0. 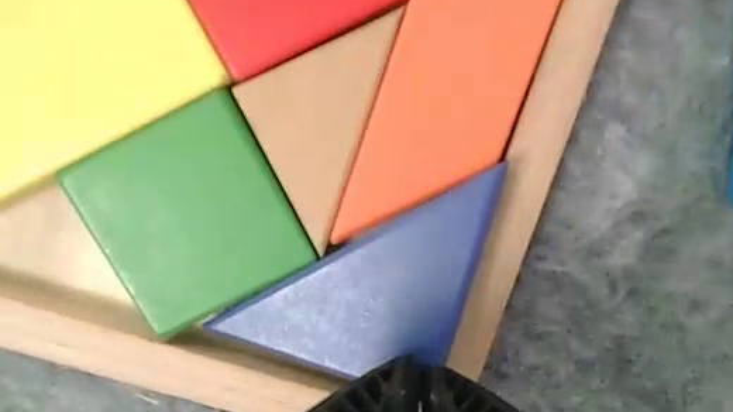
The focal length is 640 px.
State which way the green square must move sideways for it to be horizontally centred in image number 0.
Right.

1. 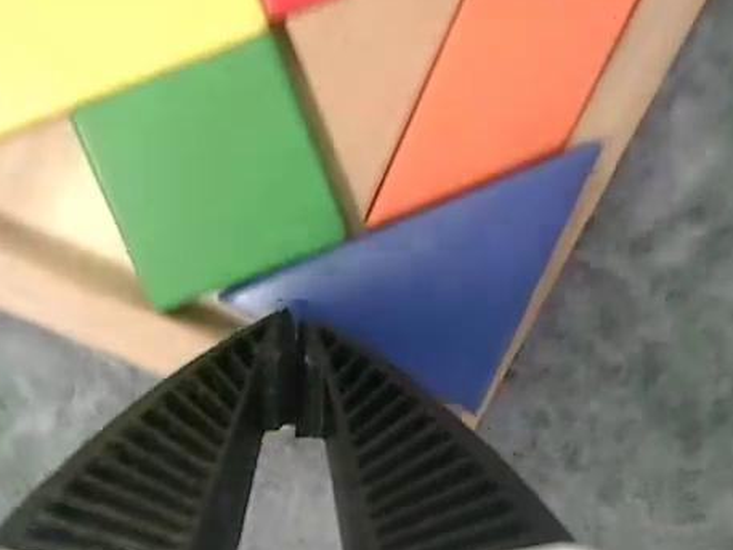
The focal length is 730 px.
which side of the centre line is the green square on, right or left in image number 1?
Left.

